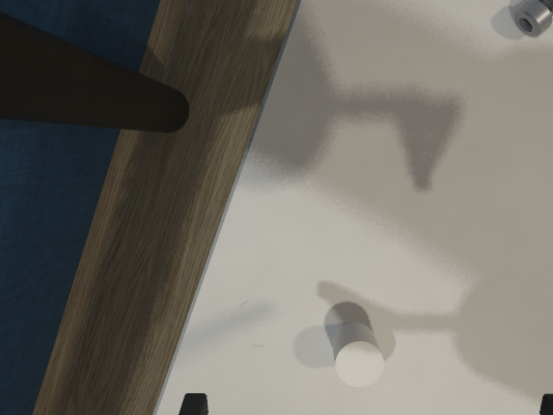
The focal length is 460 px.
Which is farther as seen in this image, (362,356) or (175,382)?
(175,382)

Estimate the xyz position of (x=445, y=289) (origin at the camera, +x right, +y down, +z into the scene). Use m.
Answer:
(0.089, 0.044, 0.240)

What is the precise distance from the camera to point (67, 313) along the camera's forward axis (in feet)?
3.25

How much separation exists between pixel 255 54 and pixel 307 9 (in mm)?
703

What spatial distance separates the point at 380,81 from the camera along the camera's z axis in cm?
22.8

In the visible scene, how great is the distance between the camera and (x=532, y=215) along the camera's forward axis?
0.763 ft

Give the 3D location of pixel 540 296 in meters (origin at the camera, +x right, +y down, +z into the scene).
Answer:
(0.139, 0.047, 0.238)

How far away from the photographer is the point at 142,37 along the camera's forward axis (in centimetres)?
87.5

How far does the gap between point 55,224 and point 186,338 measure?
64.5cm

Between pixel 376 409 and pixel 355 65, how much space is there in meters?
0.18

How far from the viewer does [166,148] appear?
3.055 ft

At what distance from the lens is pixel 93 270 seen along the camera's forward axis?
974 mm

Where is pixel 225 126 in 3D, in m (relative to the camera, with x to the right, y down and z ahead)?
(-0.101, -0.162, 0.918)

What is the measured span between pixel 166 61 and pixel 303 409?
799 mm

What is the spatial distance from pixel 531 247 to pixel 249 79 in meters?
0.74

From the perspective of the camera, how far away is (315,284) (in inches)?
9.59

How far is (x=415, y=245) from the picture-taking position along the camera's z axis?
238 millimetres

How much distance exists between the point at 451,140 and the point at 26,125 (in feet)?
1.89

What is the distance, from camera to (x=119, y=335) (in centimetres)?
99.1
